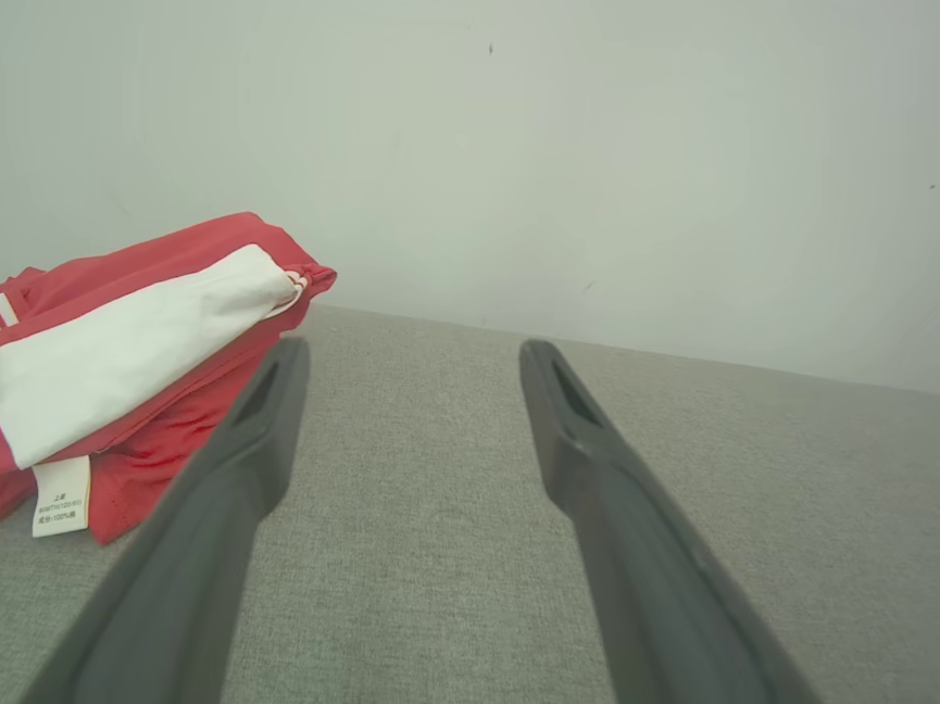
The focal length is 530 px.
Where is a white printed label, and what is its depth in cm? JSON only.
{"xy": [63, 476], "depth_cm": 23.5}
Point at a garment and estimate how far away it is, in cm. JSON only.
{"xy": [107, 353], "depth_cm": 24.2}
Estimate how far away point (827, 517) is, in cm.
31.6
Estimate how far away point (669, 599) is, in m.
0.060
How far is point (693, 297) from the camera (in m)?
0.677
